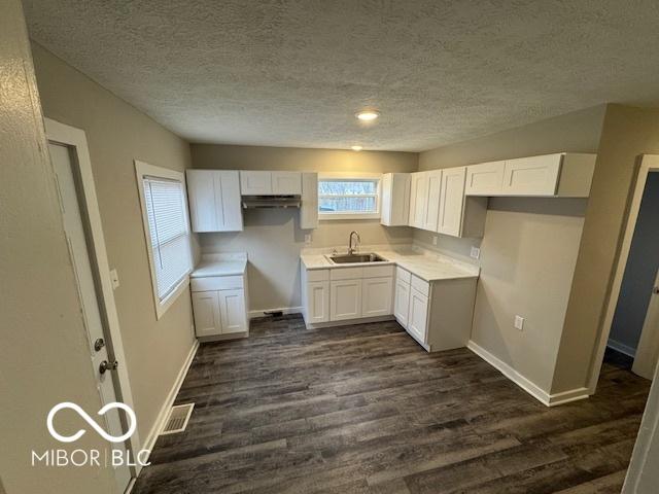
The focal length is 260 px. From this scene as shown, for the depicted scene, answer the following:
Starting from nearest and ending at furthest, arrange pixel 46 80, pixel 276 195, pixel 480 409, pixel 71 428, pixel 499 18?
pixel 71 428 → pixel 499 18 → pixel 46 80 → pixel 480 409 → pixel 276 195

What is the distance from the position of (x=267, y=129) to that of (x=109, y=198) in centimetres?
151

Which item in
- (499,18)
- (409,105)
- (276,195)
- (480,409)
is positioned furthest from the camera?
(276,195)

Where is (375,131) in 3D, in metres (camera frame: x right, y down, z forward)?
(0.47, -1.19, 2.66)

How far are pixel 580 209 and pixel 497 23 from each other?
1727 mm

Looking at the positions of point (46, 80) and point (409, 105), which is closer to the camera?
point (46, 80)

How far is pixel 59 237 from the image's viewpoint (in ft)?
2.00

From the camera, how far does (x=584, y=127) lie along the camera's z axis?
197cm

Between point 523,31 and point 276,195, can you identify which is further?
point 276,195

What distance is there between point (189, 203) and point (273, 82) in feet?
7.15

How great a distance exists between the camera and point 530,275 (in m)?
2.39

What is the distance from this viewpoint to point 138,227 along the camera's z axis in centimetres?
192

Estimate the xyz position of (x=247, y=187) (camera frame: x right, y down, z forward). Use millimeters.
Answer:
(-1036, -749, 3275)

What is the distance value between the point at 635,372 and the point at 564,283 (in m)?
1.67

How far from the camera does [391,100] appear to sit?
70.5 inches

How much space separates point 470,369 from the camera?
276 cm

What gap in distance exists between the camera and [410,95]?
170cm

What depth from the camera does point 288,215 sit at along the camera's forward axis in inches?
147

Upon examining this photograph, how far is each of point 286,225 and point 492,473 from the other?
323 cm

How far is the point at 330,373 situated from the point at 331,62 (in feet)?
8.67

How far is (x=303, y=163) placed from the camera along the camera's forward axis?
3.66m

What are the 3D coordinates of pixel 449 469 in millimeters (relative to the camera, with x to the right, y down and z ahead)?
(813, 1511, 1755)
